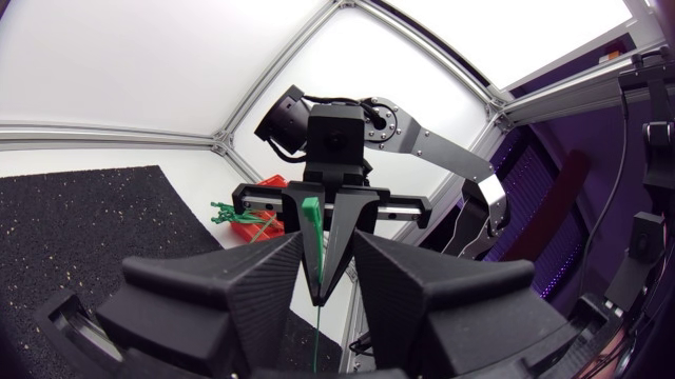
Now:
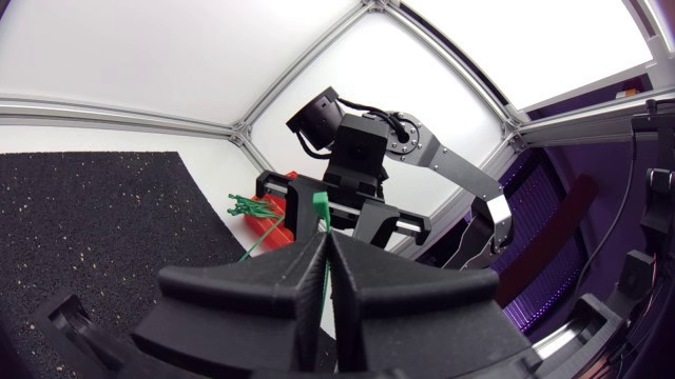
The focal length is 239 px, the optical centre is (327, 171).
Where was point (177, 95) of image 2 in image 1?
[154, 108]
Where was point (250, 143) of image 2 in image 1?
[233, 151]
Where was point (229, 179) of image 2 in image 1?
[213, 189]
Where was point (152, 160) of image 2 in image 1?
[133, 175]
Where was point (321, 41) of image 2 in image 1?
[294, 42]
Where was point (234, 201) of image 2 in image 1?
[217, 209]
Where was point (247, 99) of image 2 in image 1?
[225, 107]
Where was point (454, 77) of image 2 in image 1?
[431, 64]
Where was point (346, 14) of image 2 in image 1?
[318, 12]
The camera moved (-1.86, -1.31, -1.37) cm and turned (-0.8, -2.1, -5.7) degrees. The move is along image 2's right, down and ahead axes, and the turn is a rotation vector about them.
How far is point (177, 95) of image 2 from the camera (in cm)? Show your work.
In image 1: (154, 108)
Lens distortion: too large to triangulate
Depth by eye ≈ 51.8 cm
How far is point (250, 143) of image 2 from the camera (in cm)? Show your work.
In image 1: (233, 151)
Lens distortion: small
With the camera's turn undone = (233, 151) rotated by (0.8, 2.1, 5.7) degrees = (245, 139)
Parallax in x = 245 - 250 = -5 px, too small to triangulate
Depth by eye ≈ 85.0 cm
